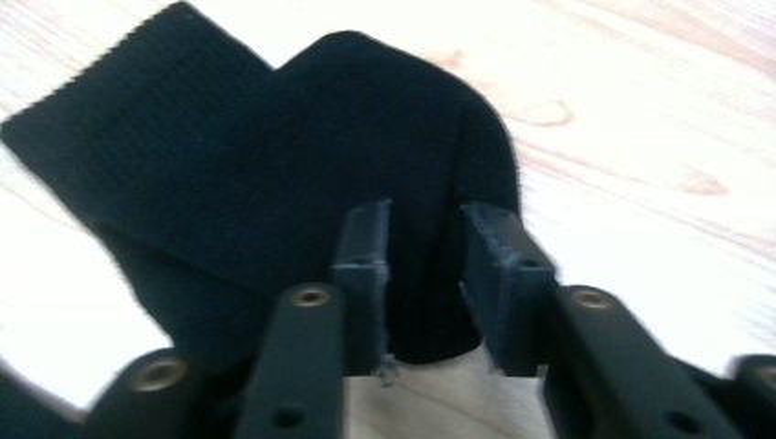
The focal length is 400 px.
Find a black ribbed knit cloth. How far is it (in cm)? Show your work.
Pixel: (211, 158)
Edges: (148, 312), (436, 69)
Size in pixels = √((436 − 148)² + (312 − 69)²) = 377 px
Physical size ≈ 10.1 cm
Depth = focal length × physical size / size in pixels = 400 × 10.1 / 377 = 10.7 cm
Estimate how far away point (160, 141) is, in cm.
10.8
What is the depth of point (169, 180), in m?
0.10
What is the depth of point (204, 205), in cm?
9.9
